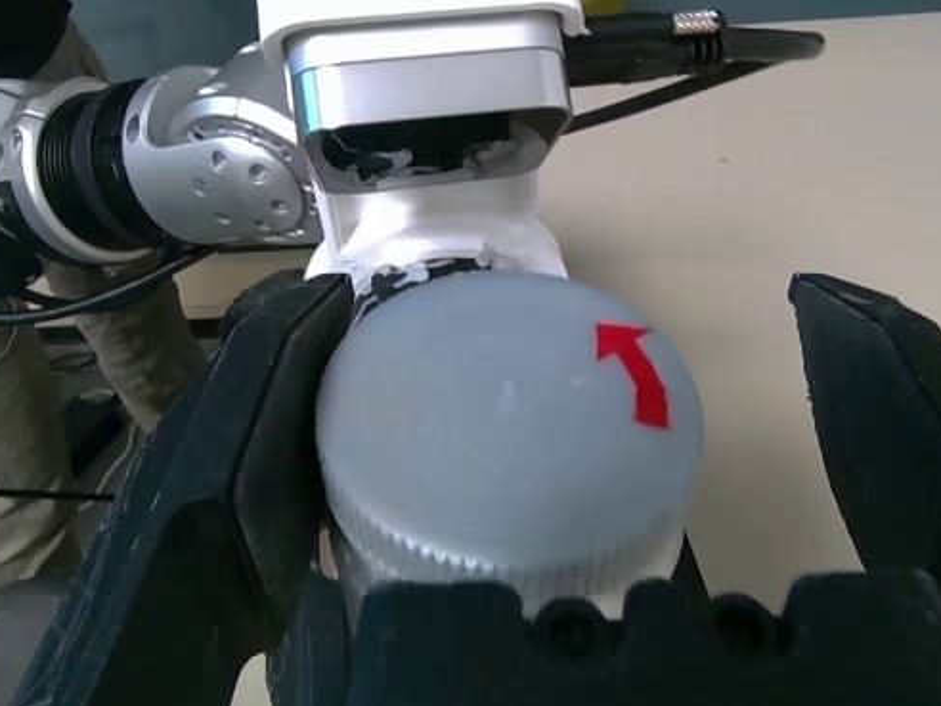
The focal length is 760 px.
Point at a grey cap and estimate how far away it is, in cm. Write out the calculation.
Position in the image: (509, 421)
Edge pixels: (317, 405), (694, 469)
Apparent size = √((694 − 317)² + (469 − 405)²) = 382 px
Real size ≈ 4.7 cm
Distance = focal length × real size ÷ apparent size = 760 × 4.7 ÷ 382 = 9.4 cm
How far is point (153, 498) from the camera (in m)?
0.075
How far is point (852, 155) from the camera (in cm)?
44.4
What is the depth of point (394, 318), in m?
0.103
